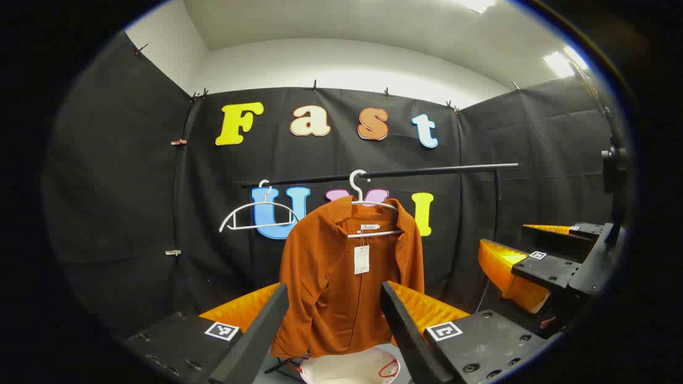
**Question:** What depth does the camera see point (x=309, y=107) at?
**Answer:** 116 cm

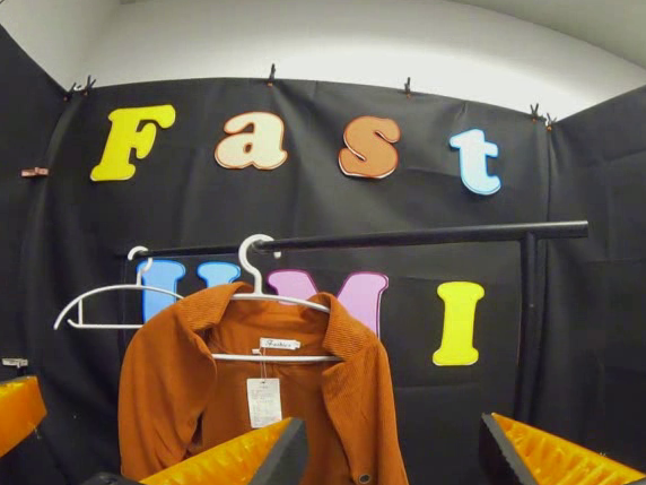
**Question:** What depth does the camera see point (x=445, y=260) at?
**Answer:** 108 cm

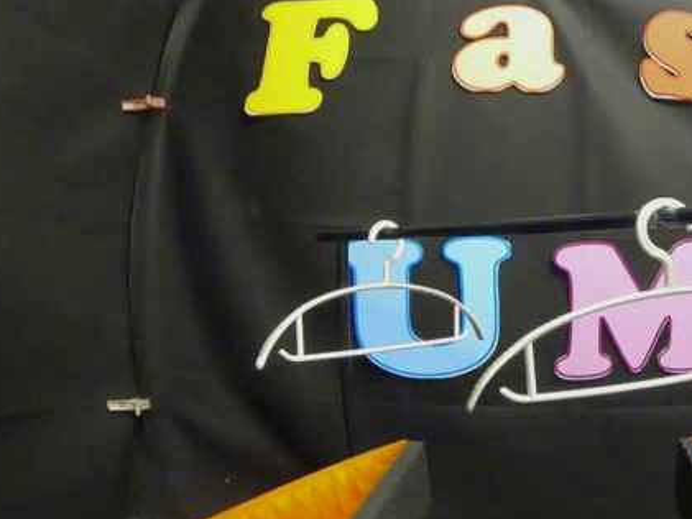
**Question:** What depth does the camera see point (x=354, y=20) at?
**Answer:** 113 cm

